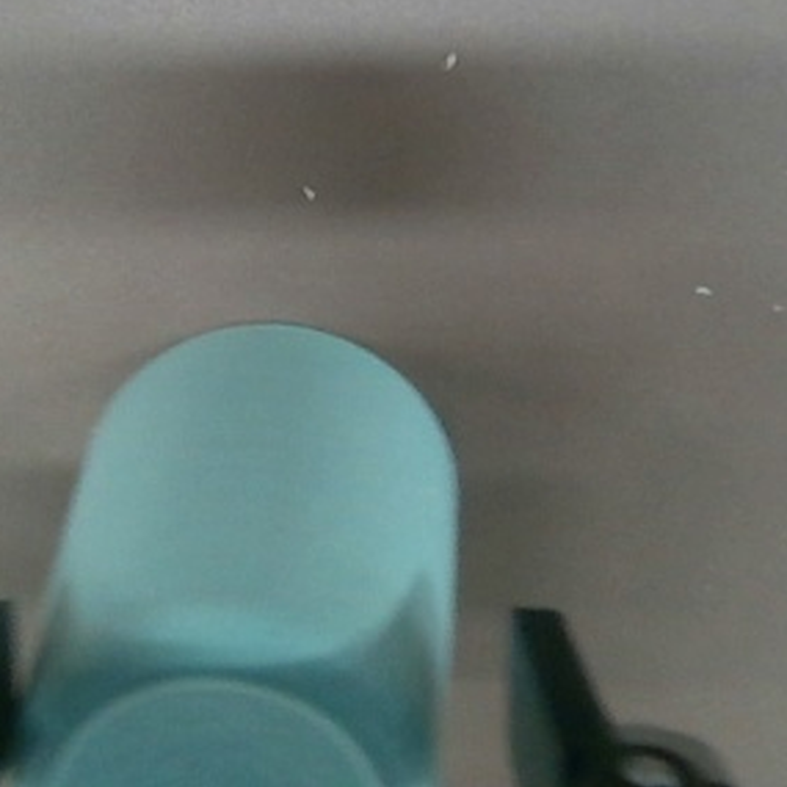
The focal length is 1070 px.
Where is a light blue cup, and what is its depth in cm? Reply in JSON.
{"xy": [227, 744], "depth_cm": 12.4}
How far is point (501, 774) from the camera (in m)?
0.232
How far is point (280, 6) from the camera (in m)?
0.187
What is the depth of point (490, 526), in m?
0.215
